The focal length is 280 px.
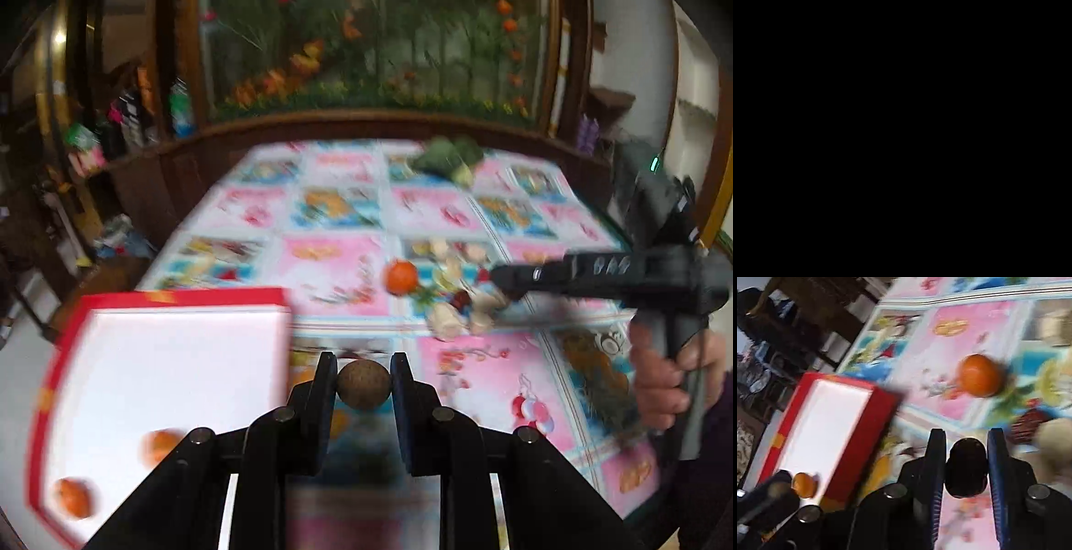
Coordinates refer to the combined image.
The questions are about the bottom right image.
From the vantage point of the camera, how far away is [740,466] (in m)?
4.014

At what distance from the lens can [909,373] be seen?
0.317 meters

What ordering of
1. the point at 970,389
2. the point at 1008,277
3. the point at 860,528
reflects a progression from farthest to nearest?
the point at 1008,277 > the point at 970,389 > the point at 860,528

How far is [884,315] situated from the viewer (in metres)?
0.433

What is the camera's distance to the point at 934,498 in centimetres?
8.4

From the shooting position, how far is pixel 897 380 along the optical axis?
33.0cm

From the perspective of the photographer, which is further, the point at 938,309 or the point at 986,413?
the point at 938,309

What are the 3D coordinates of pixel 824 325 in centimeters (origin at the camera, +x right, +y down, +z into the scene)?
(-38.4, -39.2, 124.3)

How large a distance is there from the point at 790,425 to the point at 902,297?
296mm

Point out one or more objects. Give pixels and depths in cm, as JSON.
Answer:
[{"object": "dark red-brown date", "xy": [966, 474], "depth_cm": 11.5}]

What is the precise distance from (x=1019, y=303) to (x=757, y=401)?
14.675 feet

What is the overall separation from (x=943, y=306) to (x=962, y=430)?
7.11 inches

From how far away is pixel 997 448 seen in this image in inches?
4.10

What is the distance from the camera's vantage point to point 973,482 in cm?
11.5

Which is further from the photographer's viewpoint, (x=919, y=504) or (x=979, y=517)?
(x=979, y=517)

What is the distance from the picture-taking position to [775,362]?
362.5 centimetres

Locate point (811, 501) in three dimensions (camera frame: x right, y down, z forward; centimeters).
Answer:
(-11.8, 11.0, 32.7)

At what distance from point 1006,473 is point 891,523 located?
0.041 metres
